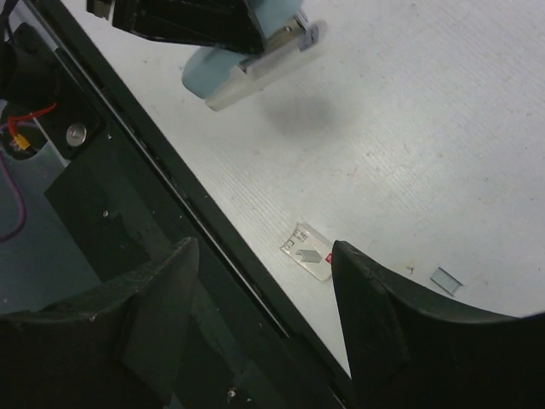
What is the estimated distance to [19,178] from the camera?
1.429 ft

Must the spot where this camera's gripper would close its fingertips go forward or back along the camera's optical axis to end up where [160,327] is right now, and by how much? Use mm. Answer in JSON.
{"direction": "back", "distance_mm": 50}

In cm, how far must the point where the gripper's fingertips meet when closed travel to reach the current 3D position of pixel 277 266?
19.0

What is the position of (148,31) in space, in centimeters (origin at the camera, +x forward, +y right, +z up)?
(17.4, -6.4, 9.0)

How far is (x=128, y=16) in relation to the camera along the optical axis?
16.3 centimetres

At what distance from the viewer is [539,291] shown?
0.271 m

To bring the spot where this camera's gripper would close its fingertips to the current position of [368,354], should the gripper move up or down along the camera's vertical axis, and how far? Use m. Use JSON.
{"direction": "down", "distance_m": 0.025}

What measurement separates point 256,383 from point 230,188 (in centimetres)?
19.7

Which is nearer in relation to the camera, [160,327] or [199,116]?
[160,327]

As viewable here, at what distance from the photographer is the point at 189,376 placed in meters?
0.351

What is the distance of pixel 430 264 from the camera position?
0.967ft

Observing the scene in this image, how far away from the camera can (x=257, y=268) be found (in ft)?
1.122

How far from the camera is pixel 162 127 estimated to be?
381 mm

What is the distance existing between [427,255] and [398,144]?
103 mm

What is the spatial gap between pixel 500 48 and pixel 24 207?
0.557m

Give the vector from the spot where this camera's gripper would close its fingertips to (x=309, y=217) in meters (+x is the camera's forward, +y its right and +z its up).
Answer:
(0.178, 0.041, 0.005)

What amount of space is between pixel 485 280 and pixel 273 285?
0.188 meters

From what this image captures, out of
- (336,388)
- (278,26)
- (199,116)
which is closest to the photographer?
(278,26)

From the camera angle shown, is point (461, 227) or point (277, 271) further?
point (277, 271)

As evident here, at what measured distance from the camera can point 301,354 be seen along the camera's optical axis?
325mm

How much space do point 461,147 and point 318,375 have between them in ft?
0.813

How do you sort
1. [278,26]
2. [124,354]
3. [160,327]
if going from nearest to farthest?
[124,354]
[160,327]
[278,26]

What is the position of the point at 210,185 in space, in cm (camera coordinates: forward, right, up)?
(35.9, -6.4, 1.9)

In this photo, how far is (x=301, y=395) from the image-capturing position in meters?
0.320

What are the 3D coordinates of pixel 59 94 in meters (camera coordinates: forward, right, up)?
(0.414, -0.264, 0.136)

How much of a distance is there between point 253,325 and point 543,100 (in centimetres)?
32.9

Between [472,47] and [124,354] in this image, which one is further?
[472,47]
